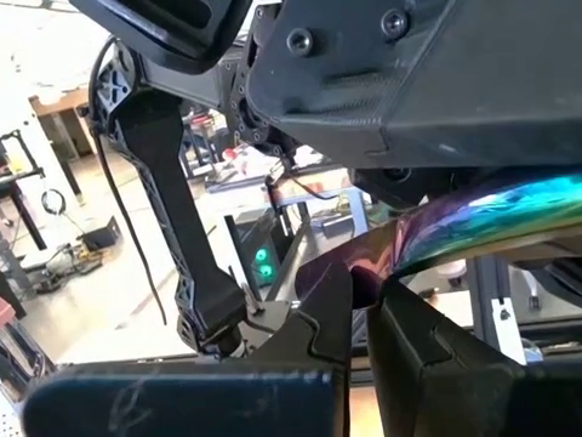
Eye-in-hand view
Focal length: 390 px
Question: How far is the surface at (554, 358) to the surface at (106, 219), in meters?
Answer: Around 4.021 meters

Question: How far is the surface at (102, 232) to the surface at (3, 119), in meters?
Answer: Around 1.219 meters

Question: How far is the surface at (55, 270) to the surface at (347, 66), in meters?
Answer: Around 3.889 meters

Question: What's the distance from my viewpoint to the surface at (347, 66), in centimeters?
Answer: Around 8.1 centimeters

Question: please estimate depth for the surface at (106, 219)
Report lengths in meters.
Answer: Around 3.883 meters

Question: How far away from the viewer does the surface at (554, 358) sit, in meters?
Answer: Around 0.432 meters

